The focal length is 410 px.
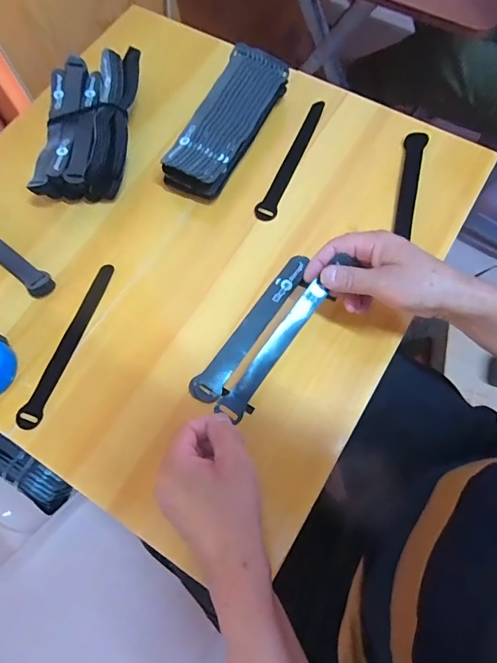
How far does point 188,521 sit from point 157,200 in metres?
0.39

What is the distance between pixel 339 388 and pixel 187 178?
0.30 metres

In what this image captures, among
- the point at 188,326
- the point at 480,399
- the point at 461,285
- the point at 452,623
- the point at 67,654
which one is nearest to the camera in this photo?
the point at 452,623

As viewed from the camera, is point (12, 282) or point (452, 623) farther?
point (12, 282)

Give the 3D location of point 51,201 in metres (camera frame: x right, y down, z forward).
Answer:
(-0.250, -0.165, 0.520)

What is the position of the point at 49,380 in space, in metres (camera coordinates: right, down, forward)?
(-0.221, 0.055, 0.454)

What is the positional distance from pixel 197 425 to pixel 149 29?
0.59m

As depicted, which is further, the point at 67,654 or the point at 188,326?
the point at 67,654

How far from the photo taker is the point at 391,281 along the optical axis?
35.6 cm

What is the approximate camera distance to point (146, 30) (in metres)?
0.61

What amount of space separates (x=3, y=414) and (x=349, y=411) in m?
0.37

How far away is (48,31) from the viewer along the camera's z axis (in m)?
0.61

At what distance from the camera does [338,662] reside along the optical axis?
400 mm

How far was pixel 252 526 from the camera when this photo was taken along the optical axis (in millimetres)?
307

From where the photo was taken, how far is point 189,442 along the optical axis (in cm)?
34.2

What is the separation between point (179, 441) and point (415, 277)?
9.68 inches

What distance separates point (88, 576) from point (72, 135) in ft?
3.14

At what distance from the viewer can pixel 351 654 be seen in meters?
0.40

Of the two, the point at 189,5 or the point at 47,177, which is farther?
the point at 189,5

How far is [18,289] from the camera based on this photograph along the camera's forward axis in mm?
479

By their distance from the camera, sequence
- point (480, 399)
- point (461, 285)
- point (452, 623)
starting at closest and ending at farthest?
point (452, 623)
point (461, 285)
point (480, 399)

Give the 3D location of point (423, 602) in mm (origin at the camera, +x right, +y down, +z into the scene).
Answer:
(136, 211, 319)

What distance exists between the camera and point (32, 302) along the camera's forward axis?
478 millimetres
